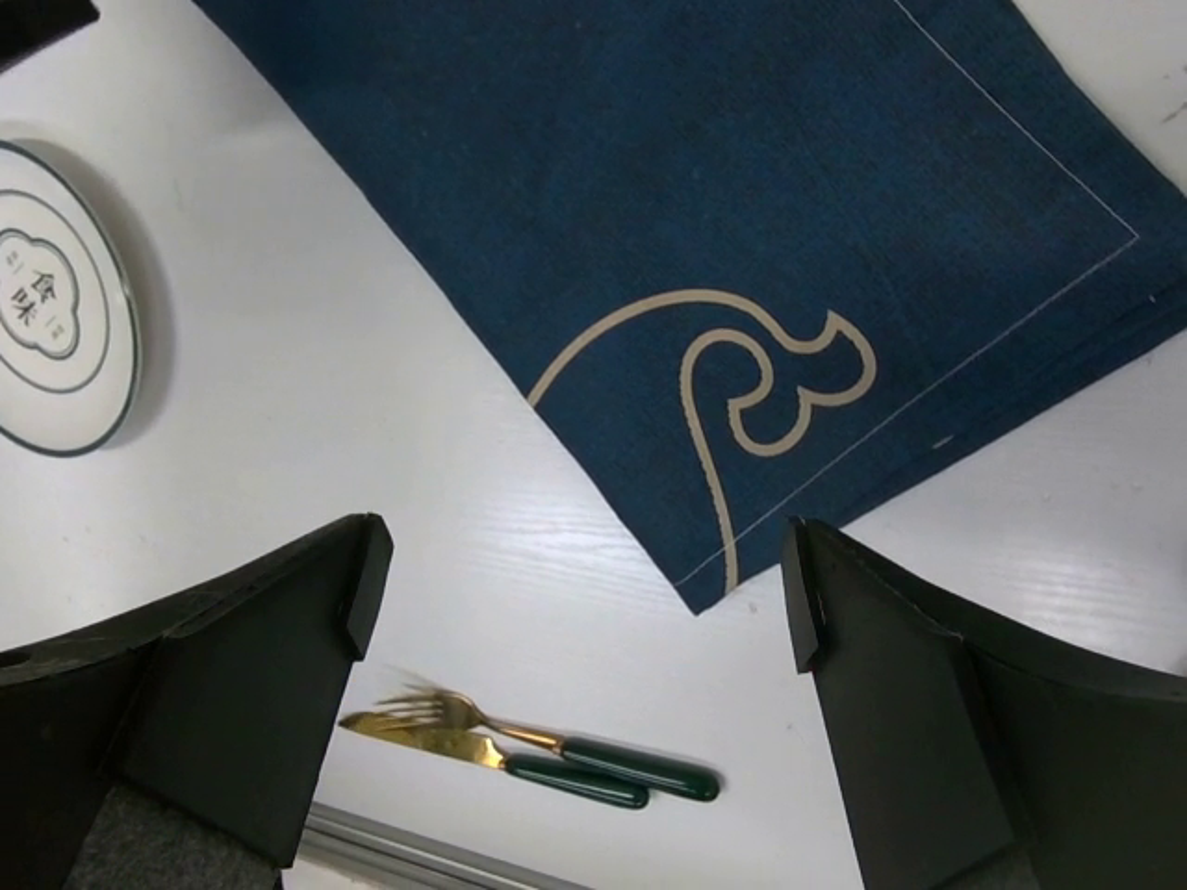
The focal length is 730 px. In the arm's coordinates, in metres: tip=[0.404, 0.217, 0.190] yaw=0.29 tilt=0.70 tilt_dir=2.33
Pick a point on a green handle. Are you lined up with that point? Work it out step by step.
Green handle: at (546, 770)
Going straight down, the gripper lands at: (743, 389)
Error right in the image ~ -0.097 m
Error up in the image ~ -0.216 m
Image right, in the arm's axes = (cos(yaw), sin(yaw)) = (cos(0.29), sin(0.29)) = (0.958, 0.286)
Image up, in the arm's axes = (-sin(yaw), cos(yaw)) = (-0.286, 0.958)
Move = error right * image right + error up * image up = -0.097 * (0.958, 0.286) + (-0.216) * (-0.286, 0.958) = (-0.031, -0.235) m
Target = tip + move = (0.404, 0.217) + (-0.031, -0.235) = (0.373, -0.018) m
Distance to move = sqrt((-0.031)**2 + (-0.235)**2) = 0.237 m
Lined up (within 0.02 m)? 0.237 >= 0.02, so no
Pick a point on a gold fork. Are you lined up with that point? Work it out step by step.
Gold fork: at (442, 709)
Going straight down, the gripper lands at: (743, 389)
Error right in the image ~ -0.162 m
Error up in the image ~ -0.197 m
Image right, in the arm's axes = (cos(yaw), sin(yaw)) = (cos(0.29), sin(0.29)) = (0.958, 0.286)
Image up, in the arm's axes = (-sin(yaw), cos(yaw)) = (-0.286, 0.958)
Move = error right * image right + error up * image up = -0.162 * (0.958, 0.286) + (-0.197) * (-0.286, 0.958) = (-0.099, -0.235) m
Target = tip + move = (0.404, 0.217) + (-0.099, -0.235) = (0.305, -0.018) m
Distance to move = sqrt((-0.099)**2 + (-0.235)**2) = 0.255 m
Lined up (within 0.02 m)? 0.255 >= 0.02, so no
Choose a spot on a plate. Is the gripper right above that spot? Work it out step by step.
Plate: at (67, 314)
Going straight down, the gripper lands at: (743, 389)
Error right in the image ~ -0.396 m
Error up in the image ~ 0.018 m
Image right, in the arm's axes = (cos(yaw), sin(yaw)) = (cos(0.29), sin(0.29)) = (0.958, 0.286)
Image up, in the arm's axes = (-sin(yaw), cos(yaw)) = (-0.286, 0.958)
Move = error right * image right + error up * image up = -0.396 * (0.958, 0.286) + 0.018 * (-0.286, 0.958) = (-0.385, -0.096) m
Target = tip + move = (0.404, 0.217) + (-0.385, -0.096) = (0.019, 0.121) m
Distance to move = sqrt((-0.385)**2 + (-0.096)**2) = 0.397 m
Lined up (within 0.02 m)? 0.397 >= 0.02, so no
